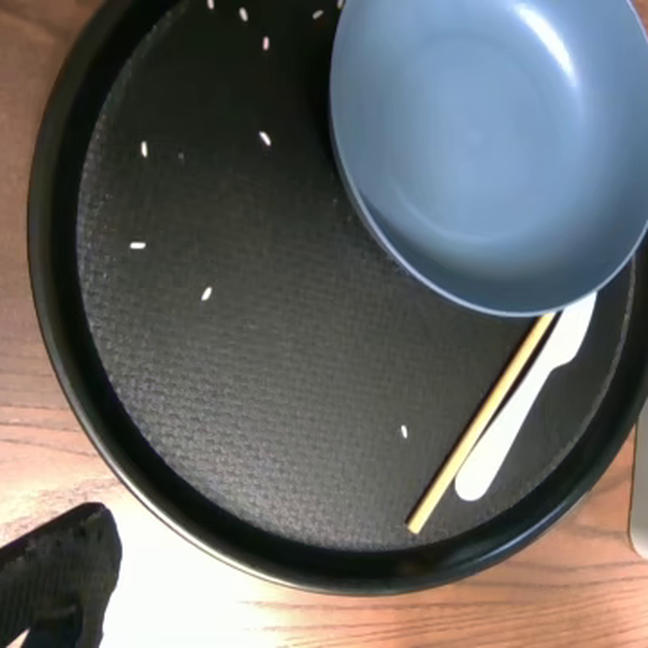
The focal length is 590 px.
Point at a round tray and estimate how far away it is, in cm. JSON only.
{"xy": [276, 377], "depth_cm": 29.1}
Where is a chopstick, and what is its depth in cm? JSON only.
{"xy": [459, 452], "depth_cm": 33.3}
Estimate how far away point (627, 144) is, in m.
0.340
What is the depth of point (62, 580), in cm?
7.9
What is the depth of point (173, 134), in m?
0.267
